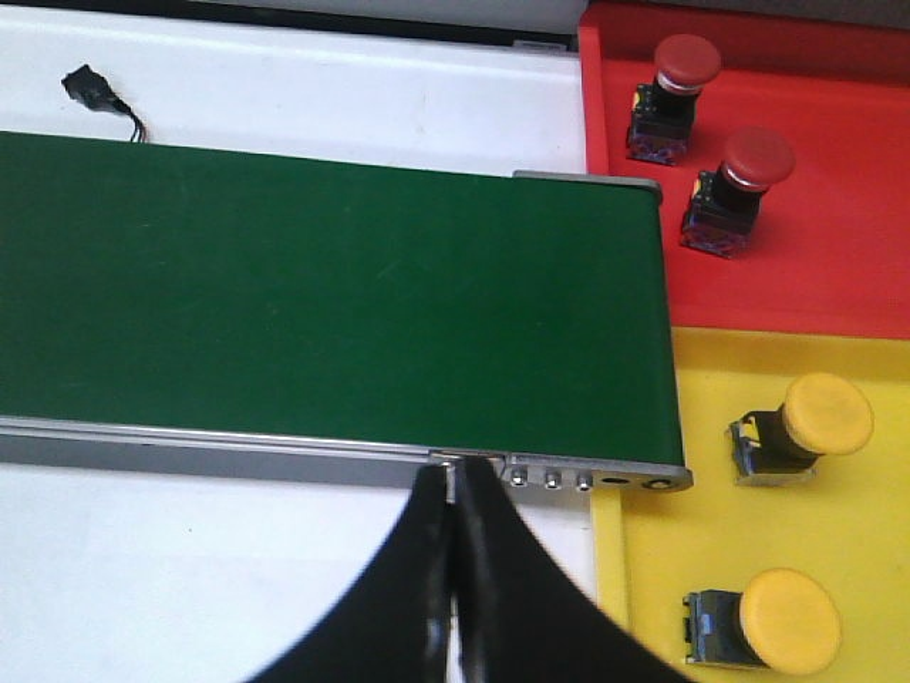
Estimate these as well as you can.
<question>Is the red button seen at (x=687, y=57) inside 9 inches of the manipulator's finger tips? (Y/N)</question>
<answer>N</answer>
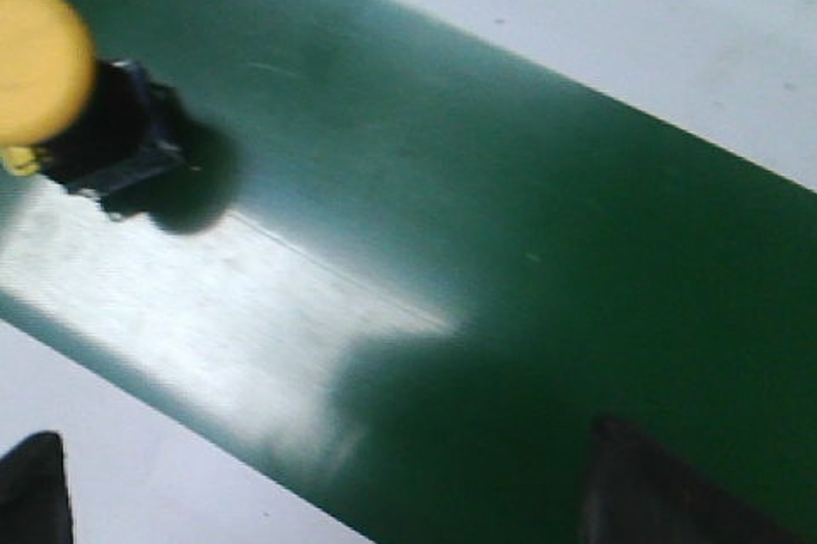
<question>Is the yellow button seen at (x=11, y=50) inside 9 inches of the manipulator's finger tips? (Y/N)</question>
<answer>Y</answer>
